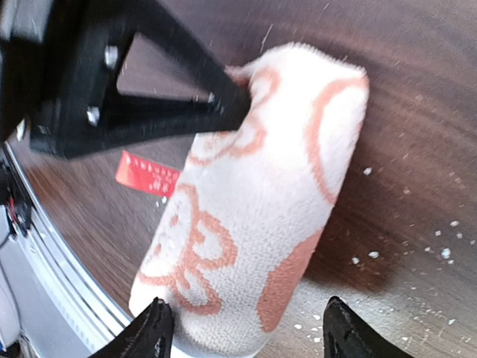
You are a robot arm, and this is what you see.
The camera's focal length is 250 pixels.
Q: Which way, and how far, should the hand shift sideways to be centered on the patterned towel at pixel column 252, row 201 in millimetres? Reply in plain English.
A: Laterally, the patterned towel lies away from the gripper tips by 2 mm to the right.
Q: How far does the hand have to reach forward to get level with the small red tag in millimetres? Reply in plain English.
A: Ignoring sideways offset, the small red tag is ahead of the fingertips along the gripper's pointing direction by 51 mm.
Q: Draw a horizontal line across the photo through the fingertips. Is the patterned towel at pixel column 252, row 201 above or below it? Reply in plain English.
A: In the photo, the patterned towel at pixel column 252, row 201 is above the fingertips.
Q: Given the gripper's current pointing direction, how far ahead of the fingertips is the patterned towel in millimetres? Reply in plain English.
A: Counting only the direction the gripper points, the patterned towel is ahead of the jaw tips by 14 mm.
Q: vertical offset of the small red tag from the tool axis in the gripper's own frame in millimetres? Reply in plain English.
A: To line the gripper up with the small red tag in its own frame, it must move 39 mm up.
